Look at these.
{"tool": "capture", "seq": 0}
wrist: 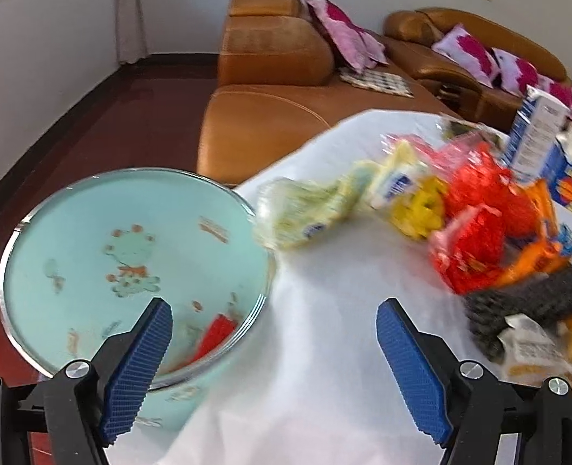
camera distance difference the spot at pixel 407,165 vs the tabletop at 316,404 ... 5.9 cm.
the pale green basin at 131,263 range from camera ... 36.1 cm.
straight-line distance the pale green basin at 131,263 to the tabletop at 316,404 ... 28.4 cm.
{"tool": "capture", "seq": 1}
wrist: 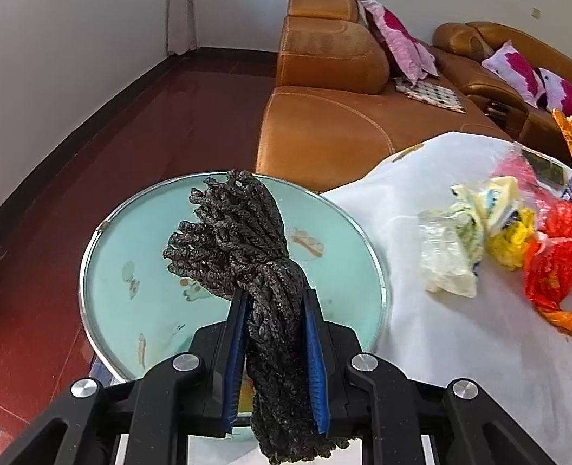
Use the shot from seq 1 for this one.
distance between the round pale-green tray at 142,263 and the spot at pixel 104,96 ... 158.8 cm.
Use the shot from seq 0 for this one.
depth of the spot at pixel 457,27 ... 192.1 cm.
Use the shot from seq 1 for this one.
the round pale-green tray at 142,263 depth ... 28.9 cm.
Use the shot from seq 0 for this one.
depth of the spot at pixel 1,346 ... 64.2 cm.
